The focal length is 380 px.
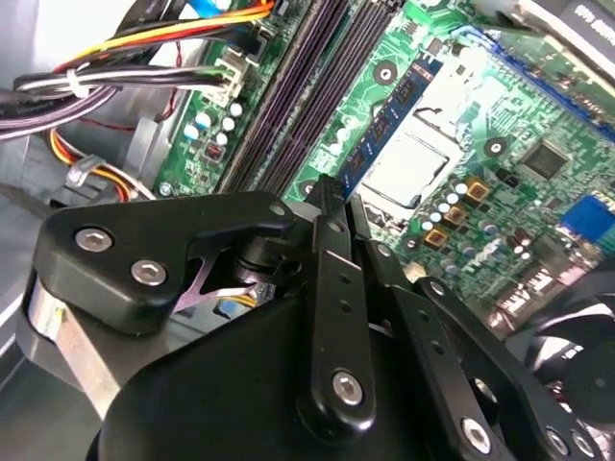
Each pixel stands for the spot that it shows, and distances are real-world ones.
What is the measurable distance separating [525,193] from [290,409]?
0.215m

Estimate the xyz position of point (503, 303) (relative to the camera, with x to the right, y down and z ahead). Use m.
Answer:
(0.138, 0.054, 0.265)

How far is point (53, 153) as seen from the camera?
184 millimetres

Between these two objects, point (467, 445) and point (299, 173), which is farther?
point (299, 173)

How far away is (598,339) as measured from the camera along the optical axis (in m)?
0.178

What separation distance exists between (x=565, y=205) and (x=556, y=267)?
3.8 cm

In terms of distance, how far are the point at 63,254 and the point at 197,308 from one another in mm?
237

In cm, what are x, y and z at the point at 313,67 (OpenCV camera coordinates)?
(0.4, -7.9, 18.7)

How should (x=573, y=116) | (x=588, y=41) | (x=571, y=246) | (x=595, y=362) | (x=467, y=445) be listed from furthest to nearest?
(x=571, y=246) > (x=573, y=116) > (x=595, y=362) > (x=588, y=41) > (x=467, y=445)

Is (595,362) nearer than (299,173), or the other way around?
(595,362)

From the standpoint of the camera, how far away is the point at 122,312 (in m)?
0.068

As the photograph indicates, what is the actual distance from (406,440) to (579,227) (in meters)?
0.211

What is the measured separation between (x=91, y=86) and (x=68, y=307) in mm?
107

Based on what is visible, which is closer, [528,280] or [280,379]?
[280,379]

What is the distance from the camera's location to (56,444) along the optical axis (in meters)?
0.196

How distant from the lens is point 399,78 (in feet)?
0.630

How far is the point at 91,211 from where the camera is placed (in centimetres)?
8.0

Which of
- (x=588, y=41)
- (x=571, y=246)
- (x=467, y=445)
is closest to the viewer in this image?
(x=467, y=445)

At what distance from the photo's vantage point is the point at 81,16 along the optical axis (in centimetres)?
19.5

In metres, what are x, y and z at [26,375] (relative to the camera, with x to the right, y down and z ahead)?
(-0.158, 0.083, 0.212)

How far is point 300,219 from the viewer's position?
130mm

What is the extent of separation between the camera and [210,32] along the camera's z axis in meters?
0.141

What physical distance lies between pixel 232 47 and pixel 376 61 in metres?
0.070
